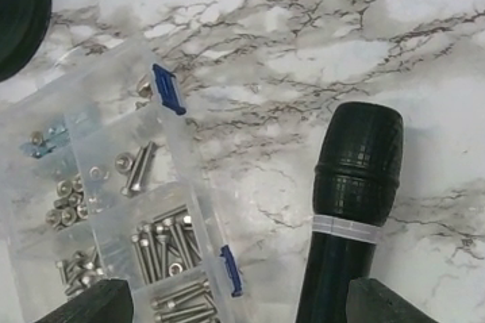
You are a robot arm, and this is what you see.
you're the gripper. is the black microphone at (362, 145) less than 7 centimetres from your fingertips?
No.
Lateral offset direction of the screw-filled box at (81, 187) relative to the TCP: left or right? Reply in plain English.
I'd say left.
